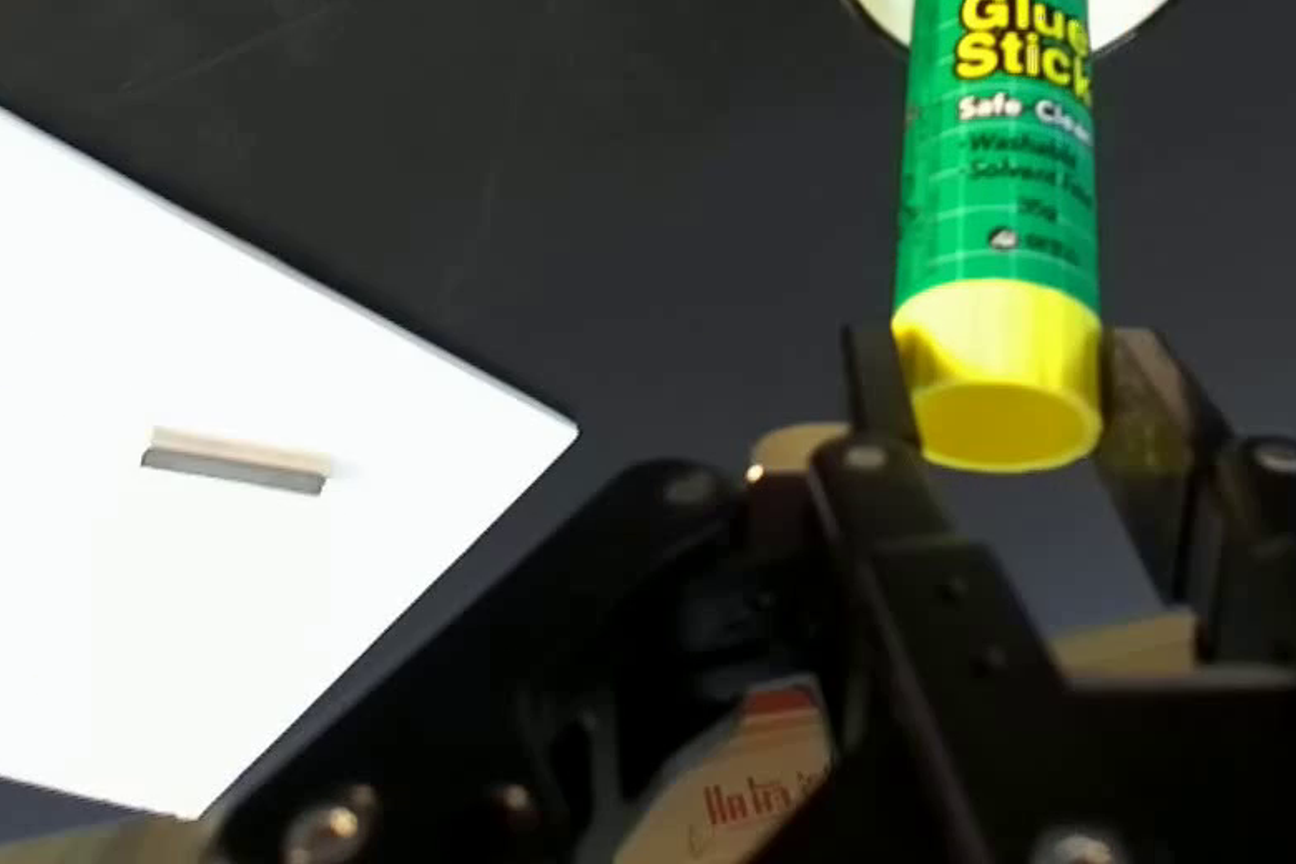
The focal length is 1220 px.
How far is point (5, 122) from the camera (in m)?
0.289
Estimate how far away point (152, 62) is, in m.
0.293
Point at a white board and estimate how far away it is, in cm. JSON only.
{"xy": [55, 617], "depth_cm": 36.9}
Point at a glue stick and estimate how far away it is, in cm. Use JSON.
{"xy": [1001, 226], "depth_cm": 16.3}
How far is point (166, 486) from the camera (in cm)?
35.5
